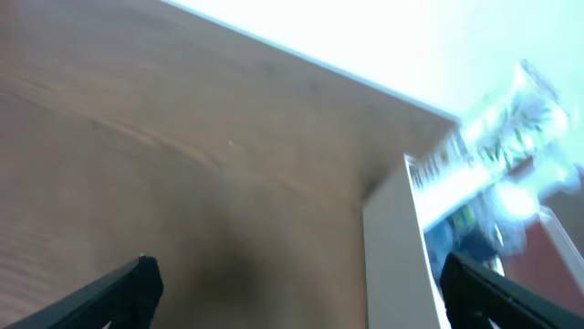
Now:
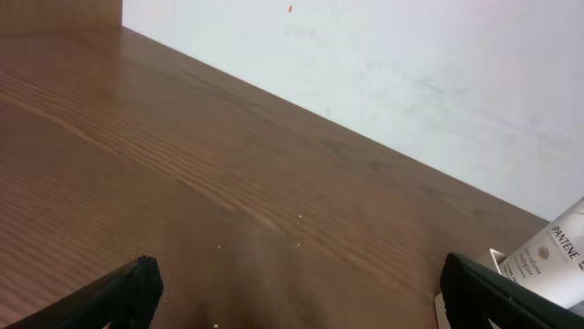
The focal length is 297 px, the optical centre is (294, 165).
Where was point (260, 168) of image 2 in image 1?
[187, 100]
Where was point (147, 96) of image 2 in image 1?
[40, 25]
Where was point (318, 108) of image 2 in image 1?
[251, 28]
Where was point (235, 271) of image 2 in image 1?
[164, 206]
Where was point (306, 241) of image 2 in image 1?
[238, 169]
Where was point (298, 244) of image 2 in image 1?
[230, 172]
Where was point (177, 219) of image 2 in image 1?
[95, 162]
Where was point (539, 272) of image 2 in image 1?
[439, 173]
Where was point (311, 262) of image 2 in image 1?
[243, 188]
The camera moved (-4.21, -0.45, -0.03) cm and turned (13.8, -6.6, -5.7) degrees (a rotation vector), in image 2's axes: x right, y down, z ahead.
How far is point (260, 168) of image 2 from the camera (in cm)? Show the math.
Match in image 1: (187, 100)
Lens distortion: small
With the camera's turn undone = (187, 100) rotated by (-13.8, 6.6, 5.7) degrees = (230, 165)
Disparity in x = 230 - 260 = -30 px
Pixels from centre = 230 - 294 = -64 px
Depth = (focal length * move right - pixels from centre * move ahead) / disparity = (297 * (-4.21) - (-64) * (-0.03)) / (-30) = (-1250.37 - 1.92) / (-30) = -1252.29 / (-30) = 41.7 cm
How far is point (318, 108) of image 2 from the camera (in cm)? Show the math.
Match in image 1: (251, 28)
Lens distortion: small
With the camera's turn undone = (251, 28) rotated by (-13.8, 6.6, 5.7) degrees = (297, 107)
Disparity in x = 297 - 318 = -21 px
Pixels from centre = 297 - 294 = 3 px
Depth = (focal length * move right - pixels from centre * move ahead) / disparity = (297 * (-4.21) - 3 * (-0.03)) / (-21) = (-1250.37 - (-0.09)) / (-21) = -1250.28 / (-21) = 59.5 cm
